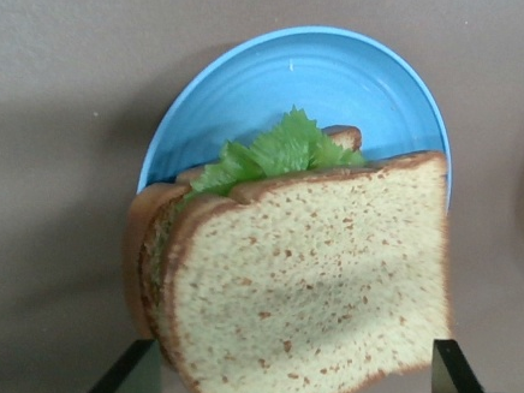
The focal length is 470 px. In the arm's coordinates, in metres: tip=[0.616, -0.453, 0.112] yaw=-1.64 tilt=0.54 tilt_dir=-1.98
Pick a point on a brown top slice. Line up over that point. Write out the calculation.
Brown top slice: at (313, 301)
Where the gripper would land: (258, 301)
Gap right in the picture: about 0.026 m
Gap up in the picture: about -0.007 m
Picture right, in the arm's axes = (cos(yaw), sin(yaw)) = (cos(-1.64), sin(-1.64)) = (-0.069, -0.998)
Picture up, in the arm's axes = (-sin(yaw), cos(yaw)) = (0.998, -0.069)
Move = gap right * picture right + gap up * picture up = 0.026 * (-0.069, -0.998) + (-0.007) * (0.998, -0.069) = (-0.009, -0.025) m
New position = tip + move = (0.616, -0.453) + (-0.009, -0.025) = (0.607, -0.478) m
Length of the move = sqrt((-0.009)^2 + (-0.025)^2) = 0.027 m
Lined up already (within 0.02 m)? 0.027 >= 0.02, so no
